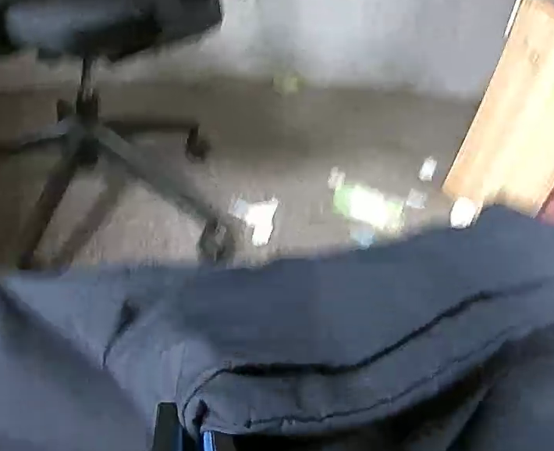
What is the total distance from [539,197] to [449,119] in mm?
940

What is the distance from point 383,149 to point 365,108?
0.320 m

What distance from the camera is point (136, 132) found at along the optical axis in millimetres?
1124

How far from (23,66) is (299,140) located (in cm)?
93.8

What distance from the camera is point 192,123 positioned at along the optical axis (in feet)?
4.081

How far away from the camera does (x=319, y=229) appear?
3.953 ft

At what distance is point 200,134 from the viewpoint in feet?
4.623

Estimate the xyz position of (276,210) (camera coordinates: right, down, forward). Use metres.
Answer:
(0.000, -0.037, 1.217)

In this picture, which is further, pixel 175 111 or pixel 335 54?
pixel 335 54

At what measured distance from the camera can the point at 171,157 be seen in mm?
1277

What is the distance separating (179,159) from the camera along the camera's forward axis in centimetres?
128.2

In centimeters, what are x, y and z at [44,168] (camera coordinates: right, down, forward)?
(-58.6, -16.0, 112.4)

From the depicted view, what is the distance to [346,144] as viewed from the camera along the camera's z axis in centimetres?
159.3

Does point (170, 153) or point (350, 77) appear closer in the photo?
point (170, 153)

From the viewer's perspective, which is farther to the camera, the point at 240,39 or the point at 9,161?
the point at 240,39

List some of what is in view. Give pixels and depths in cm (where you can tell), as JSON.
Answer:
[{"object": "dark navy padded jacket", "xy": [353, 345]}, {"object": "wooden board", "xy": [532, 103], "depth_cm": 118.8}]

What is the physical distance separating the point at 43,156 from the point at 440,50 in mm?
1813

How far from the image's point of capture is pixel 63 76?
1.476m
